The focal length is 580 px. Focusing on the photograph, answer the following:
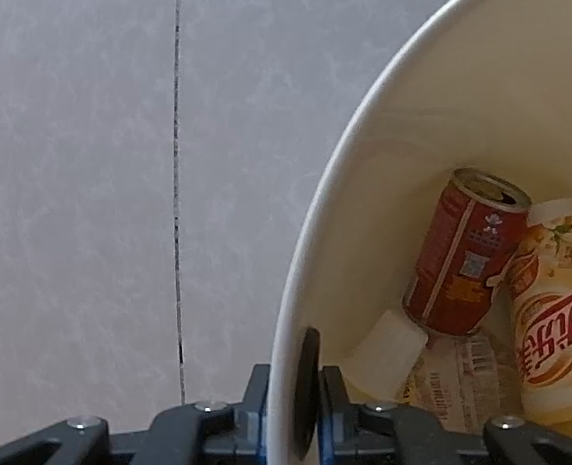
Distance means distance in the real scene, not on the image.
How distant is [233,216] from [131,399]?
0.447 feet

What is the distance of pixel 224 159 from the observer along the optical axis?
383 millimetres

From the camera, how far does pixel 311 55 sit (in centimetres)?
39.1

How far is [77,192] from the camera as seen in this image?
1.254 ft

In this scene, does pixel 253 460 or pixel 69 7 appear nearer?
pixel 253 460

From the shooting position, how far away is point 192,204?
380mm

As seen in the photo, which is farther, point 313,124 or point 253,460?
point 313,124

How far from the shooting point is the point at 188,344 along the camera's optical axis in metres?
0.37

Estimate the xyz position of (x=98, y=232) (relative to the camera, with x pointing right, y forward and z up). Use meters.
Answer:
(-0.124, 0.379, 0.000)

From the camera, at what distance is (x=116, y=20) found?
39.6 centimetres

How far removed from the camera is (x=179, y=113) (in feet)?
1.27

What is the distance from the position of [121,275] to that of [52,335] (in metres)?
0.06

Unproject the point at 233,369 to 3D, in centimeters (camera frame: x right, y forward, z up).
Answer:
(-3.3, 36.5, -8.6)

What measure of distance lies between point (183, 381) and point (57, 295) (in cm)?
10.2

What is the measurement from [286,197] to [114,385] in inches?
6.52

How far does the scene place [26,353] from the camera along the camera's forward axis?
37.1cm
